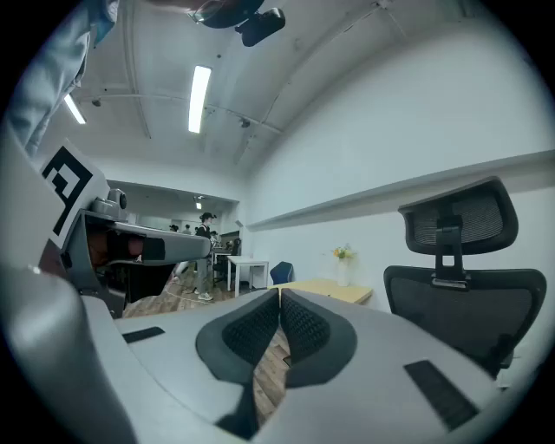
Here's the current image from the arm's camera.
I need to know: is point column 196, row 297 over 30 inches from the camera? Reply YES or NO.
YES
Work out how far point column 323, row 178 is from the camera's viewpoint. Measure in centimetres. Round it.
128 centimetres
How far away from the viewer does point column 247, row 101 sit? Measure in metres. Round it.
1.64 metres
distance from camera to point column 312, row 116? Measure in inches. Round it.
60 inches
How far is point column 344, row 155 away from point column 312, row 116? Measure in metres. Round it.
0.99 metres
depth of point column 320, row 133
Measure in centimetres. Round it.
137 centimetres
